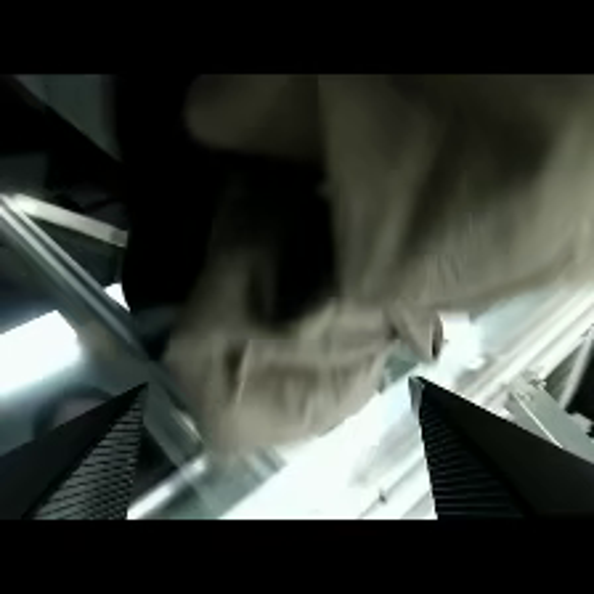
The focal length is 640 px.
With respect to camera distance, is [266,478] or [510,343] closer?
[266,478]

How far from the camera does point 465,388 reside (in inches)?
17.69

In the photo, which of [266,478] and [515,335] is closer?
[266,478]

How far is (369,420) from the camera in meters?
0.346

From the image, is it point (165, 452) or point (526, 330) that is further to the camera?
point (526, 330)

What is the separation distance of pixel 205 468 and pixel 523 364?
0.964ft

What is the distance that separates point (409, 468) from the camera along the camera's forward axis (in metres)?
0.416

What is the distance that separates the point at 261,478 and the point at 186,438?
0.054m

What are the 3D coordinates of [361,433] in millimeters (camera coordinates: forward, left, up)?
(348, -47, -69)

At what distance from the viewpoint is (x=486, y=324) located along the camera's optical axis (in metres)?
0.401

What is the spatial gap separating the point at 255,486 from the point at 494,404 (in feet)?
0.737

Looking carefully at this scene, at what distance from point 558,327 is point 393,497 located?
0.211 metres

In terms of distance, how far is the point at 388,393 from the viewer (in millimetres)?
343

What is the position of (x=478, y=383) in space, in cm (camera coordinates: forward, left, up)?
(45.8, -14.5, -5.5)

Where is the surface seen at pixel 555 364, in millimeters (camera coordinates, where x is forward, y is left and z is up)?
(499, -219, -45)

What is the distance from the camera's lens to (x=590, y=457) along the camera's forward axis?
16.49 inches

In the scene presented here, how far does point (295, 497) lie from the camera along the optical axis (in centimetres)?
33.2

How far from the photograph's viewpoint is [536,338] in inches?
19.57

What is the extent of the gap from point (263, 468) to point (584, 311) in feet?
1.145

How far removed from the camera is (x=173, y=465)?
0.273 m

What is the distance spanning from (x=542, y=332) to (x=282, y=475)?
0.288 m
